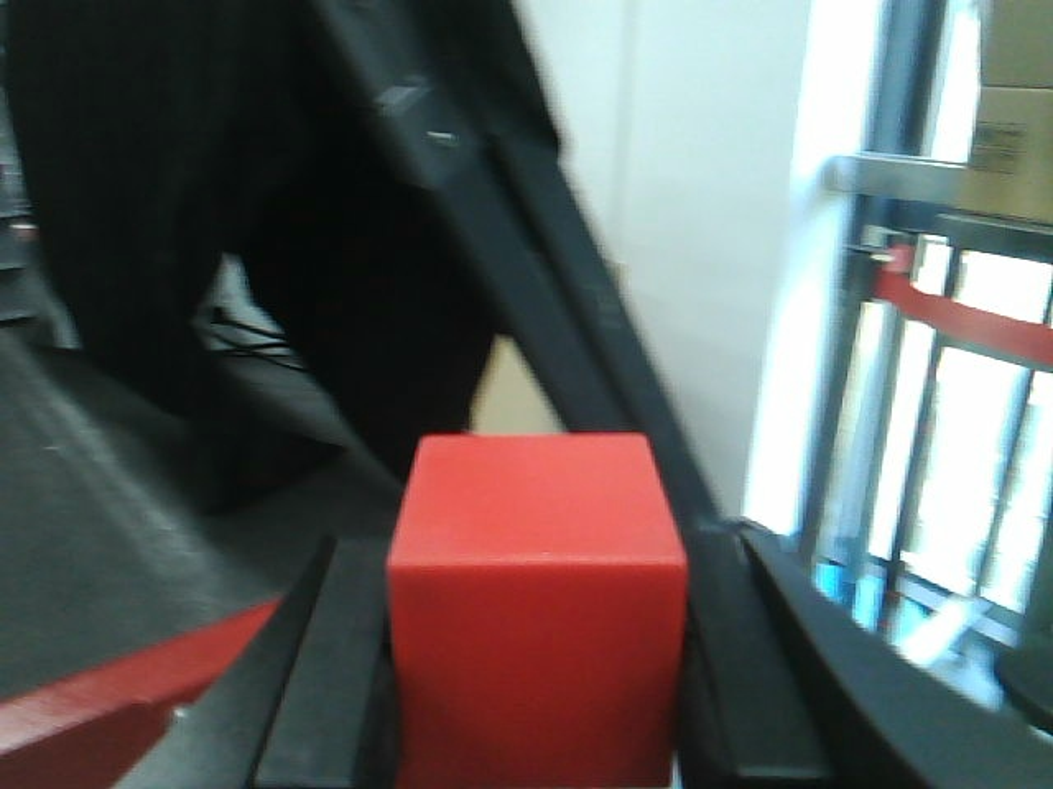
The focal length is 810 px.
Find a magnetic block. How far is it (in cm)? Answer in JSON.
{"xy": [538, 566], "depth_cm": 8.3}
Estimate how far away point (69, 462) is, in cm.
66.9
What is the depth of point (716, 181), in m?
1.230
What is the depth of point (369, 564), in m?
0.106
